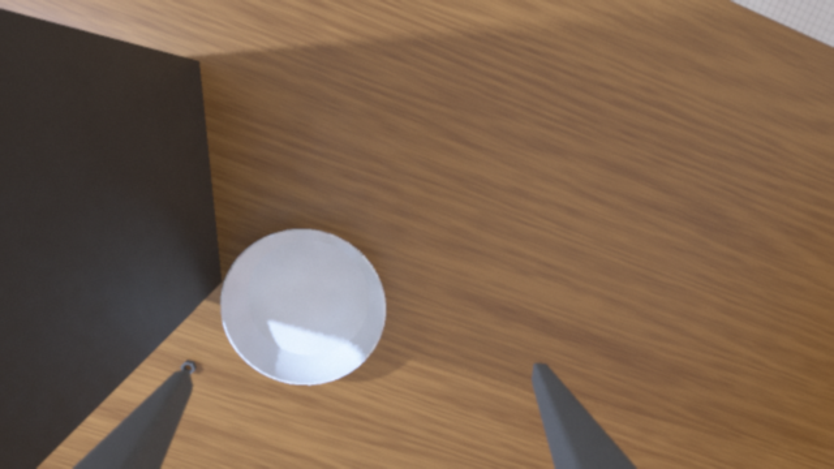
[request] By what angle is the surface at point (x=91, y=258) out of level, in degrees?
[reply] 90
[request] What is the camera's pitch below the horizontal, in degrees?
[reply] 77
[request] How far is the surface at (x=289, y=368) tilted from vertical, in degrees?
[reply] 29
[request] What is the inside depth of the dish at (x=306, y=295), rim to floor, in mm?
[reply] 23
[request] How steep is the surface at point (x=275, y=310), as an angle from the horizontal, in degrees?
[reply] 0
